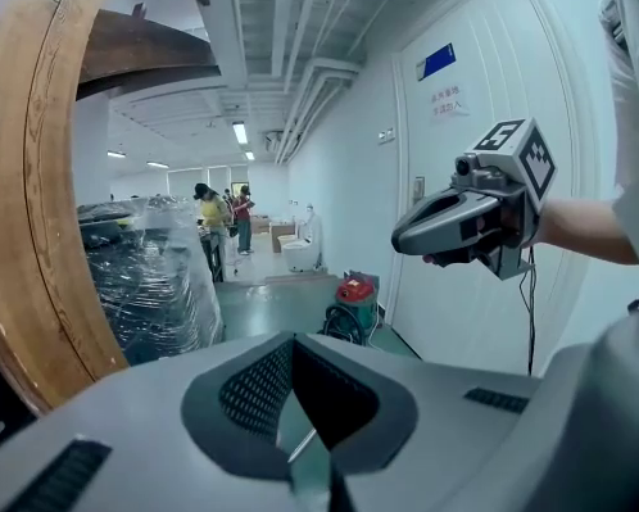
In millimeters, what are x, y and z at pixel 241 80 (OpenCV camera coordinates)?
(-775, -1882, 1488)

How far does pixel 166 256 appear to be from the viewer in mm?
604

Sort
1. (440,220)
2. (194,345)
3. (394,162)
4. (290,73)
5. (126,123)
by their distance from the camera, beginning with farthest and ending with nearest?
(126,123) → (290,73) → (394,162) → (194,345) → (440,220)

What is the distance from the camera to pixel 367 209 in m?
1.79

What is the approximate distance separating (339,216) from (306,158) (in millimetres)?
2075

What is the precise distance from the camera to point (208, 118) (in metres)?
2.47

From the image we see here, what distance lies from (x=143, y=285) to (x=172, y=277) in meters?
0.12

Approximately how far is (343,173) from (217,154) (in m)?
3.40

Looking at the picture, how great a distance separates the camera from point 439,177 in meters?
0.95

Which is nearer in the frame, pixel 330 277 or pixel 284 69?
pixel 284 69

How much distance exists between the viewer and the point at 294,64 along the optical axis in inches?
50.86

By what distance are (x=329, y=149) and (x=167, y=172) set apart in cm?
382.4

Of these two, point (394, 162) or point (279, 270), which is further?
point (279, 270)

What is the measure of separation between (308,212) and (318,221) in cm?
51.7

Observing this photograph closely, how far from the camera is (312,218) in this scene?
3.57 metres

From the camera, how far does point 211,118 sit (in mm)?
2482

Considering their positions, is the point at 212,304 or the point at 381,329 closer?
the point at 212,304

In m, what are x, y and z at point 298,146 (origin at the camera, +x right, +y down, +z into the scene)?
(-0.432, -2.464, 3.963)

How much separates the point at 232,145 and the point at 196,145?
847 mm

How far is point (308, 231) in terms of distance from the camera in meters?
3.65

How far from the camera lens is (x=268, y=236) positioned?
15.265ft

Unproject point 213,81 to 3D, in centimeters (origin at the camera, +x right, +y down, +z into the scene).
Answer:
(-108.2, -187.7, 141.1)

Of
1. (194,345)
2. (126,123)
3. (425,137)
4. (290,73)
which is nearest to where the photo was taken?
(194,345)
